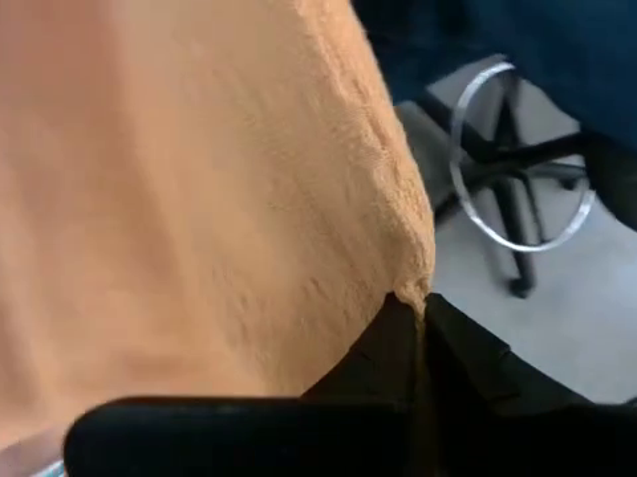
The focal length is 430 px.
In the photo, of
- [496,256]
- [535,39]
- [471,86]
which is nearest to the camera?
[535,39]

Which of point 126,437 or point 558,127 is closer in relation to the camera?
point 126,437

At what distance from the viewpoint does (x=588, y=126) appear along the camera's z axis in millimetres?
560

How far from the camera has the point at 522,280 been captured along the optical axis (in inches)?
44.25

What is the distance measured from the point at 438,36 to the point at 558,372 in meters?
1.098

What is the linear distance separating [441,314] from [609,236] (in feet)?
4.944

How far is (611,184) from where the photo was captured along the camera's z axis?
57.7 cm

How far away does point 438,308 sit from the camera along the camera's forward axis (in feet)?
0.304

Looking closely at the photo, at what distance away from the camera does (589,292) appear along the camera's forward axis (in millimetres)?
1248

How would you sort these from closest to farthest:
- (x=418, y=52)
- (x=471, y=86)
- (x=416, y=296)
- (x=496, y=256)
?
(x=416, y=296), (x=418, y=52), (x=471, y=86), (x=496, y=256)

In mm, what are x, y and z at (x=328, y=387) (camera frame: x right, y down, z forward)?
(2, 21, 61)

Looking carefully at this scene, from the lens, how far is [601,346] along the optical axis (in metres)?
1.259

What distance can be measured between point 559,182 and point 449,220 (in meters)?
0.376

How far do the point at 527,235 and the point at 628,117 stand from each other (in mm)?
607

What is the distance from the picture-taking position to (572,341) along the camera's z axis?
1.219 meters

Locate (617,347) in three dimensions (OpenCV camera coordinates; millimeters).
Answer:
(969, 356, 1284)

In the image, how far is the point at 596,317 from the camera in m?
1.257

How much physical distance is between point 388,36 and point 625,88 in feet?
0.954

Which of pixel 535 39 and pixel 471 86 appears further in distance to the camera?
pixel 471 86

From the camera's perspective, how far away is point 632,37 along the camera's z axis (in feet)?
1.350

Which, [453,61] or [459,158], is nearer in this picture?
[453,61]

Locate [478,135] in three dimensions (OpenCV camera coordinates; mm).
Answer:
(386, -248, 1001)

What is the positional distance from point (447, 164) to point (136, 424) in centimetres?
111.0
